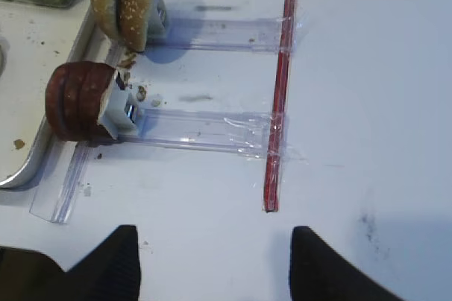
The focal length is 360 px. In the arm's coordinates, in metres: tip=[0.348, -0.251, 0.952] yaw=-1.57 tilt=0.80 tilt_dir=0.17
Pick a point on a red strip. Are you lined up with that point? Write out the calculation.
Red strip: pixel (271, 176)
Going straight down, the gripper lands at: (251, 284)
Error right in the image ≈ 0.020 m
Error up in the image ≈ 0.081 m
Image right, in the arm's axes = (cos(yaw), sin(yaw)) = (cos(-1.57), sin(-1.57)) = (0.001, -1.000)
Image up, in the arm's axes = (-sin(yaw), cos(yaw)) = (1.000, 0.001)
Move = error right × image right + error up × image up = 0.020 × (0.001, -1.000) + 0.081 × (1.000, 0.001) = (0.081, -0.020) m
Goal = tip + move = (0.348, -0.251) + (0.081, -0.020) = (0.429, -0.271) m
Length of the move = √(0.081² + (-0.020)²) = 0.083 m
Lined up (within 0.02 m)? 0.083 ≥ 0.02, so no
